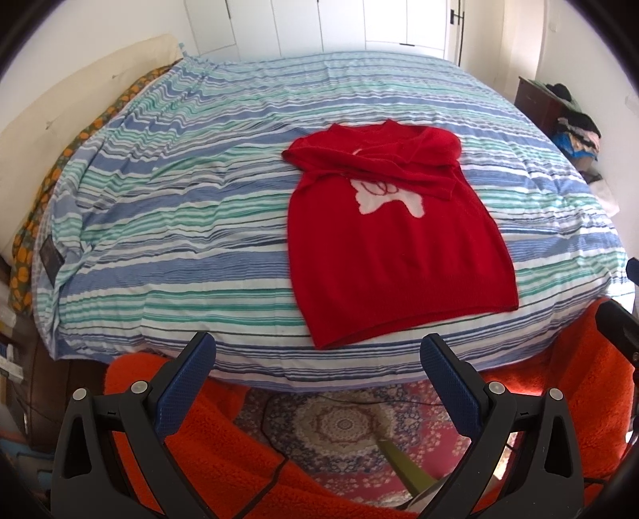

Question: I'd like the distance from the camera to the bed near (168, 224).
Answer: 41.8 cm

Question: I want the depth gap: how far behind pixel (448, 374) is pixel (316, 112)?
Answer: 52.3 cm

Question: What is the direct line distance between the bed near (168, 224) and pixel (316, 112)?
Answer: 49.2 cm

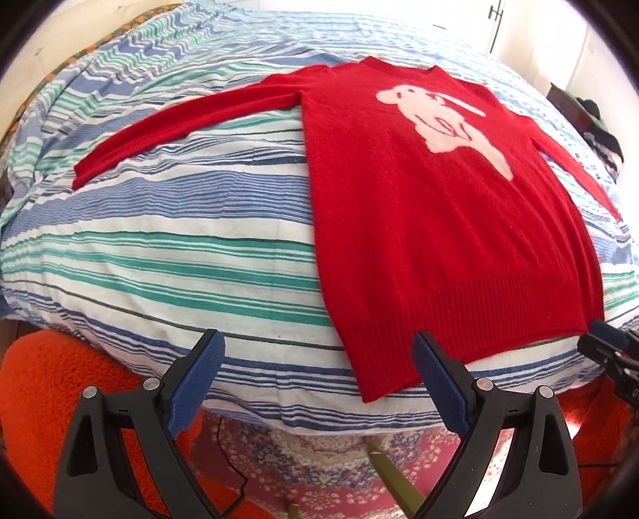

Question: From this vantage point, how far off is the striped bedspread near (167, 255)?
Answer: 14.5 cm

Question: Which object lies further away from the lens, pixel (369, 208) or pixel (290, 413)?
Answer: pixel (369, 208)

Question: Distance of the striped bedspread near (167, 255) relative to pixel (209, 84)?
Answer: 34.3 cm

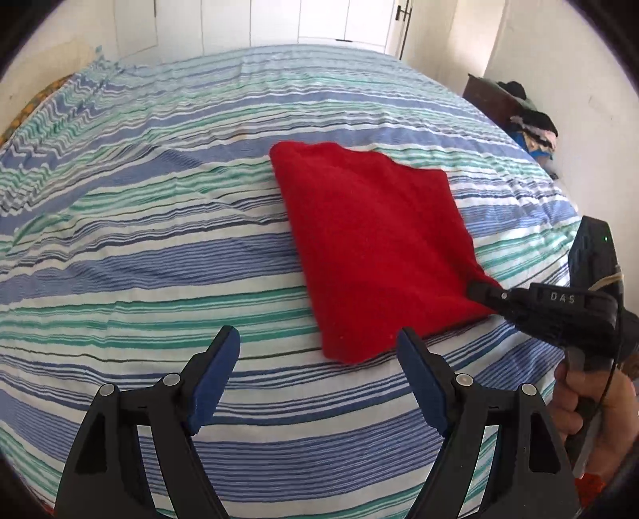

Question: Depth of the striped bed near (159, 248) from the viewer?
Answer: 22.3 cm

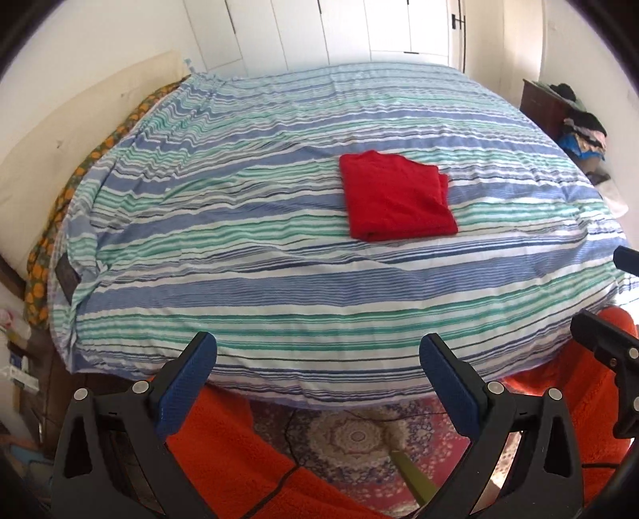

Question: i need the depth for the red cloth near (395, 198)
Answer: 40.3 cm

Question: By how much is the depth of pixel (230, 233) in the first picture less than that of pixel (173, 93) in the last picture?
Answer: 44.9 cm

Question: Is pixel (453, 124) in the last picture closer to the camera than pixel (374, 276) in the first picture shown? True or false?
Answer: false

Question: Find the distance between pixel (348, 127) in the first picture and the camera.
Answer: 51.5 cm

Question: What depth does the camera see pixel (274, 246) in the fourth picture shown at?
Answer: 40.5 cm

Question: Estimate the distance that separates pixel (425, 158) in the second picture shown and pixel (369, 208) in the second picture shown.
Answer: 8.7 cm

